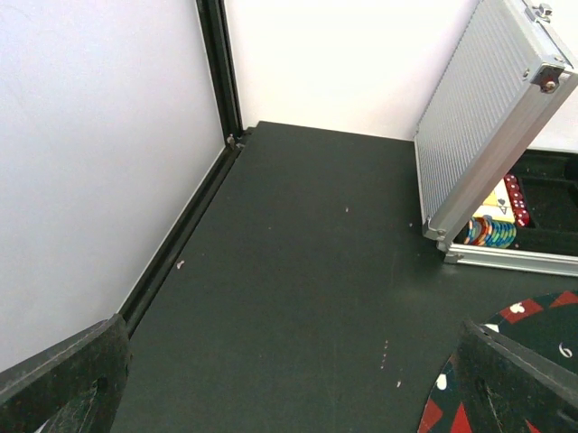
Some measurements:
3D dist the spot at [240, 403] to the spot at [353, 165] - 36 centimetres
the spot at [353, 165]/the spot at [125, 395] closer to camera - the spot at [125, 395]
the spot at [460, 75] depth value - 40 centimetres
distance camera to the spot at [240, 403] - 32 centimetres
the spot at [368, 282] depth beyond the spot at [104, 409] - 32 centimetres
